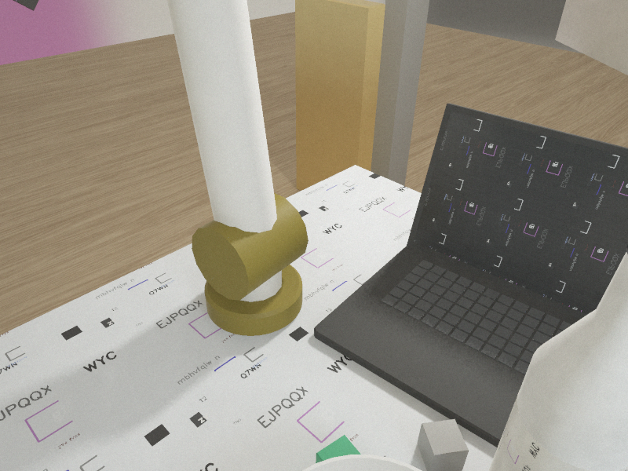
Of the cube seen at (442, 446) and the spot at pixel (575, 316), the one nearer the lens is the cube seen at (442, 446).
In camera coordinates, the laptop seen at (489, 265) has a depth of 66.3 cm.
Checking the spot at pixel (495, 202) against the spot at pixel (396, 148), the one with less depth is the spot at pixel (495, 202).
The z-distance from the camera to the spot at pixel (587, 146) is 56.9 cm.
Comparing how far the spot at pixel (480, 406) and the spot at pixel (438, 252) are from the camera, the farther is the spot at pixel (438, 252).
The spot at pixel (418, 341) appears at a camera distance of 57.4 cm.
